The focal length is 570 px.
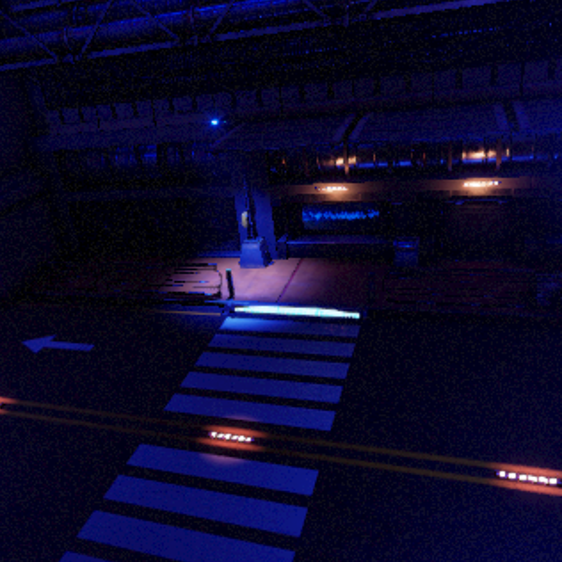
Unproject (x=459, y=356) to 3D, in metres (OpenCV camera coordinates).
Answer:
(4.86, 2.07, 16.31)

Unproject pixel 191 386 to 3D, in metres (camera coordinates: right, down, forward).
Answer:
(-2.63, 3.01, 16.15)

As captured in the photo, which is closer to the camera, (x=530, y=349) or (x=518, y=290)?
(x=530, y=349)

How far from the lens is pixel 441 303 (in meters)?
18.5

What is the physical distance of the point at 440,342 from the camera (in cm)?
1701

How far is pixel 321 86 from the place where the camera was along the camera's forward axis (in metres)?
19.7

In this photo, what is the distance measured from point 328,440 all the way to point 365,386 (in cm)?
226

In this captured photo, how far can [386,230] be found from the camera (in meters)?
21.7

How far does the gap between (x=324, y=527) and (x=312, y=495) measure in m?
0.85

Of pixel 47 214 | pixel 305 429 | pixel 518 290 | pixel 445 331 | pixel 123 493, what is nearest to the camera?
pixel 123 493

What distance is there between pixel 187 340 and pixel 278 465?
6.50 m

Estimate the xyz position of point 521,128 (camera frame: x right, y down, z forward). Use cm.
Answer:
(597, -384, 1482)

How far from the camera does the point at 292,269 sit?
22.1 m

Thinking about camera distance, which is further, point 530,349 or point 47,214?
point 47,214

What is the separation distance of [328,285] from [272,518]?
398 inches

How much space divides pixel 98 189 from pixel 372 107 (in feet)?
39.9

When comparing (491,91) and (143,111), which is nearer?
(491,91)

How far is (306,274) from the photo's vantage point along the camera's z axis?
21.5m

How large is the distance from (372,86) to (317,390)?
10.4 m

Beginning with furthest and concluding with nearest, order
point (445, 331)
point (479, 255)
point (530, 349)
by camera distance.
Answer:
1. point (479, 255)
2. point (445, 331)
3. point (530, 349)

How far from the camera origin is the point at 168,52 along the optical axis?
20604 mm

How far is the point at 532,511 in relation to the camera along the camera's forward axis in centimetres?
1155

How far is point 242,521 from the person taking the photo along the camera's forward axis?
11.8 meters
